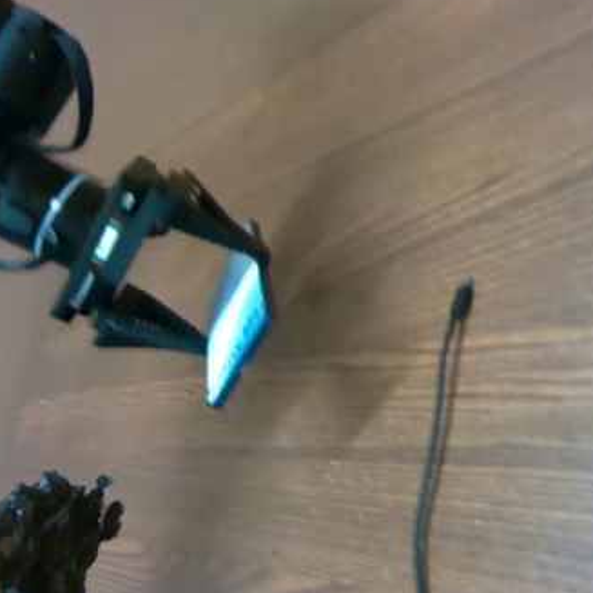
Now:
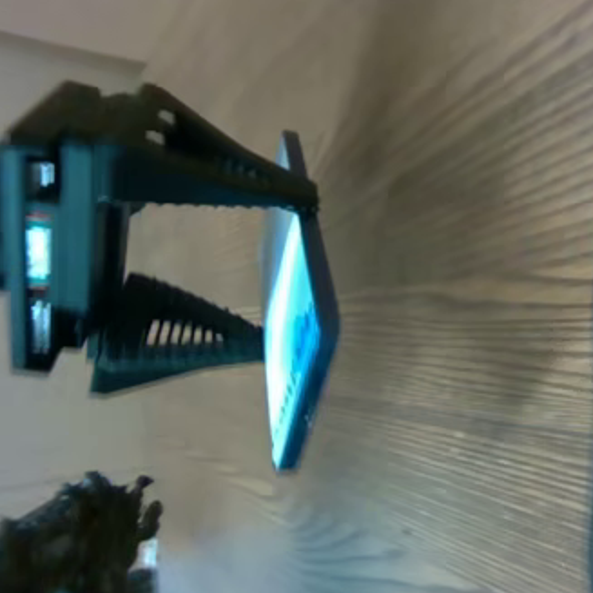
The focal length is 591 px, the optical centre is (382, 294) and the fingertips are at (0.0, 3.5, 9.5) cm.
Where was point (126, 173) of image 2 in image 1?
[177, 211]
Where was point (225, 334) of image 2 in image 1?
[183, 334]
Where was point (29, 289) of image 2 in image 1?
[91, 261]
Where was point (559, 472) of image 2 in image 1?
[403, 476]
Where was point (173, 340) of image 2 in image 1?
[150, 328]
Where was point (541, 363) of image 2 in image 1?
[399, 404]
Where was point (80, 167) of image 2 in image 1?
[153, 202]
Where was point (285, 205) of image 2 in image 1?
[251, 255]
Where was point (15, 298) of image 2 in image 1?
[80, 264]
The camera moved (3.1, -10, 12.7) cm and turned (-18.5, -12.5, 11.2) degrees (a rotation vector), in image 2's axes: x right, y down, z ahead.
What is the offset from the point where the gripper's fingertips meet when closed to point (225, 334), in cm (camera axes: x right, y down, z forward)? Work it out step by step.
In image 1: (183, 334)
Lens distortion: small
With the camera's turn undone = (183, 334) rotated by (18.5, 12.5, -11.2) degrees = (309, 168)
Parallax in y = 168 - 334 = -166 px
Pixels from centre = 168 - 294 = -126 px
Depth = (focal length × move down - pixels from centre × move ahead) / parallax = (591 × (-10) - (-126) × 12.7) / (-166) = (-5910 - (-1600.2)) / (-166) = -4309.8 / (-166) = 26.0 cm
Right of the camera = (x - centre x) × depth / focal length = (225 - 382) × 26.0 / 591 = -6.9 cm
Down from the camera = (y - centre y) × depth / focal length = (334 - 294) × 26.0 / 591 = 1.8 cm
Offset = (right, down, depth) - fingertips = (-6.9, 1.8, 26.0) - (0.0, 3.5, 9.5) = (-6.9, -1.7, 16.5) cm
Would the fingertips close on that exact spot? no
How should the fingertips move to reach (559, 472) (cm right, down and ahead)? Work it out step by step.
In image 1: (403, 476)
Lens distortion: small
With the camera's turn undone = (403, 476) rotated by (18.5, 12.5, -11.2) degrees = (548, 263)
Parallax in y = 263 - 472 = -209 px
Pixels from centre = 263 - 294 = -31 px
Depth = (focal length × move down - pixels from centre × move ahead) / parallax = (591 × (-10) - (-31) × 12.7) / (-209) = (-5910 - (-393.7)) / (-209) = -5516.3 / (-209) = 26.4 cm
Right of the camera = (x - centre x) × depth / focal length = (559 - 382) × 26.4 / 591 = 7.9 cm
Down from the camera = (y - centre y) × depth / focal length = (472 - 294) × 26.4 / 591 = 8.0 cm
Offset = (right, down, depth) - fingertips = (7.9, 8.0, 26.4) - (0.0, 3.5, 9.5) = (7.9, 4.5, 16.9) cm
Would the fingertips close on that exact spot? no
